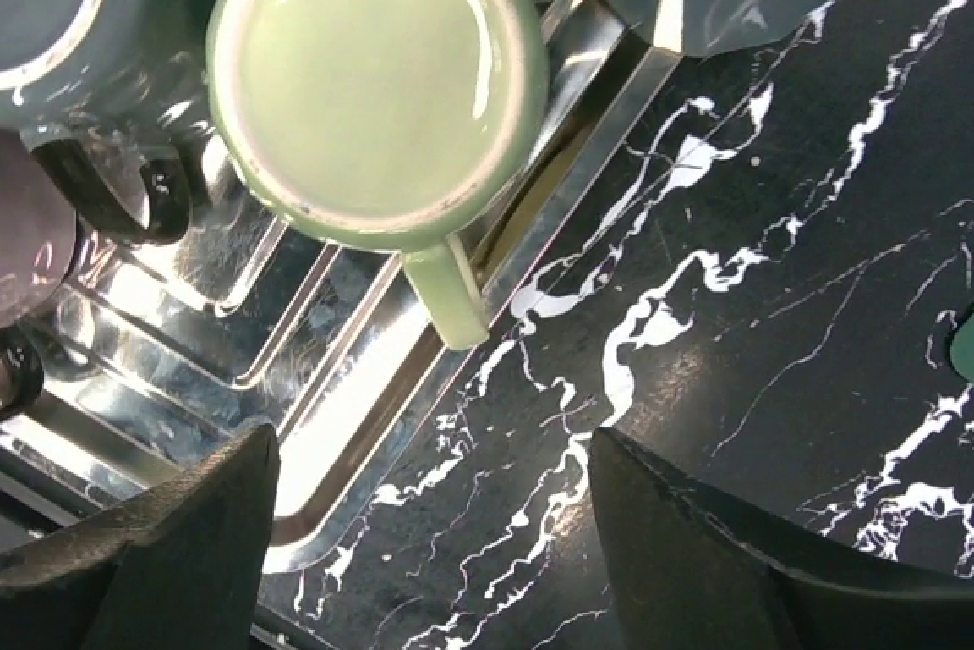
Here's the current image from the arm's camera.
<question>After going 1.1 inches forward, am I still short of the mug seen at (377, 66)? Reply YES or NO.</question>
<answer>YES</answer>
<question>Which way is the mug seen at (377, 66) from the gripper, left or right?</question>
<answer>left</answer>
